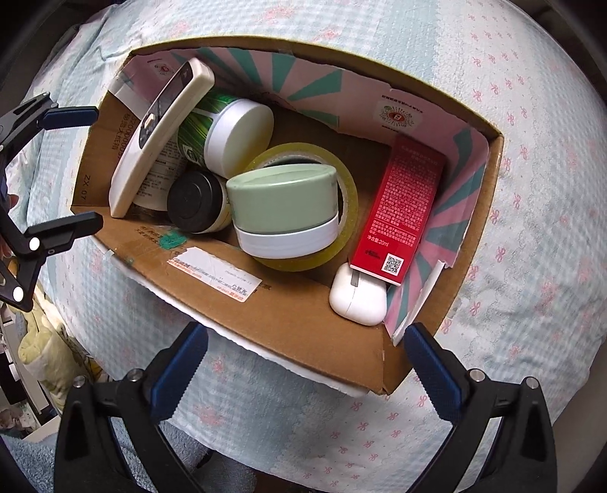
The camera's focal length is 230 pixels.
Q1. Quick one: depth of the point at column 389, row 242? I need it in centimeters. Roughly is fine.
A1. I'd say 15 centimeters.

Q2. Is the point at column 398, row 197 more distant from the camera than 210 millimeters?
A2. No.

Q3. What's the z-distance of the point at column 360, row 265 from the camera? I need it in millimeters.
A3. Approximately 155 millimeters.

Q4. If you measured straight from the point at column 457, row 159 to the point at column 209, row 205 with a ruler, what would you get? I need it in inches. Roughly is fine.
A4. Roughly 7 inches in a straight line.

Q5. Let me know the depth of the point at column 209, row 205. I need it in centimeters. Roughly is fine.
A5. 17 centimeters or so.

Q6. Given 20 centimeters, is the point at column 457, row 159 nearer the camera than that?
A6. Yes.

